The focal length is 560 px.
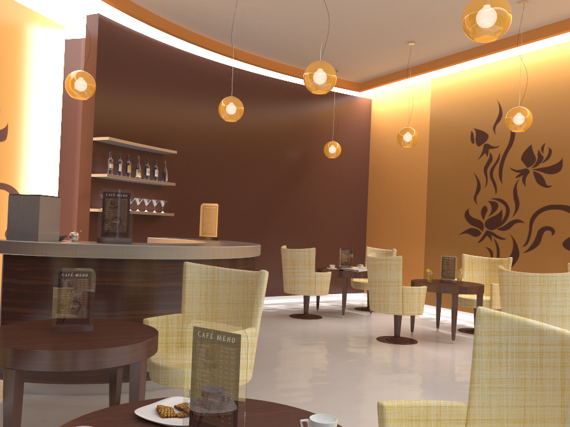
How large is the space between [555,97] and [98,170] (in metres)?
6.03

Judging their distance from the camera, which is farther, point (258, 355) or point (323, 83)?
point (258, 355)

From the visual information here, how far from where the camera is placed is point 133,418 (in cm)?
169

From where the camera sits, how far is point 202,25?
775 centimetres

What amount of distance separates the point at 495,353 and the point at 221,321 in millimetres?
2101

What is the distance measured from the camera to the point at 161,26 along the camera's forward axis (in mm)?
7517

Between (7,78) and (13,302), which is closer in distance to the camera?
(13,302)

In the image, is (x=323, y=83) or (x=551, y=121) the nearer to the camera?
(x=323, y=83)

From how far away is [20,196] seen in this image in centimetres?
412

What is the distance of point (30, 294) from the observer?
4.01 m

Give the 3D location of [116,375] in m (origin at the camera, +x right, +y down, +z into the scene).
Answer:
(-0.98, 0.95, 3.28)

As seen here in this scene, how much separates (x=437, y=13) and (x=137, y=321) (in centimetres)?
527

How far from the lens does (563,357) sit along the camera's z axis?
175cm

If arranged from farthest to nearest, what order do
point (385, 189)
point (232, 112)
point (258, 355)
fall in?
point (385, 189), point (232, 112), point (258, 355)

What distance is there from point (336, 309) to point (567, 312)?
15.5ft

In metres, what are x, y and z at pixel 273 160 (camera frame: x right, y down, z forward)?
(-0.19, -0.90, 9.56)

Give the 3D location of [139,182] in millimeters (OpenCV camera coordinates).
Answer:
(-1963, -411, 7583)

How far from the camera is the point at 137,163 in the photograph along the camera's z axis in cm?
740

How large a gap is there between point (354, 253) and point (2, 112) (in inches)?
254

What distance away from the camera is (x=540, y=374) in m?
1.84

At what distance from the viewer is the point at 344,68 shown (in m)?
9.55

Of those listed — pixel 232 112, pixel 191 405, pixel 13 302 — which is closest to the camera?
pixel 191 405

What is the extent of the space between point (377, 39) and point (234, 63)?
7.74 ft
